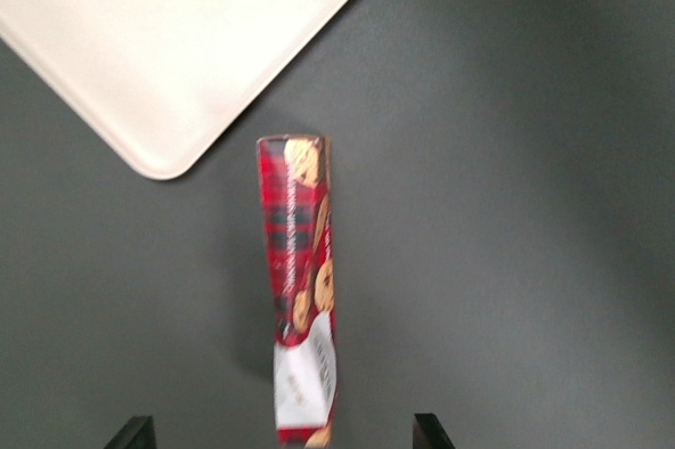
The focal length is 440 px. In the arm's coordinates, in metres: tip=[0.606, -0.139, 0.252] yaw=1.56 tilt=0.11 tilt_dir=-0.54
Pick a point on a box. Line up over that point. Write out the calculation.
Box: pixel (300, 282)
Spot straight below the gripper: (307, 290)
Offset right in the picture ≈ -0.004 m
Offset up in the picture ≈ 0.008 m
Picture right, in the arm's axes = (cos(yaw), sin(yaw)) = (cos(1.56), sin(1.56)) = (0.011, 1.000)
Picture up, in the arm's axes = (-sin(yaw), cos(yaw)) = (-1.000, 0.011)
Move = offset right * picture right + offset up * picture up = -0.004 * (0.011, 1.000) + 0.008 * (-1.000, 0.011) = (-0.008, -0.004) m
Goal = tip + move = (0.606, -0.139) + (-0.008, -0.004) = (0.598, -0.143) m
Length of the move = sqrt((-0.008)^2 + (-0.004)^2) = 0.009 m
Already lined up (within 0.02 m)? 0.009 < 0.02, so yes
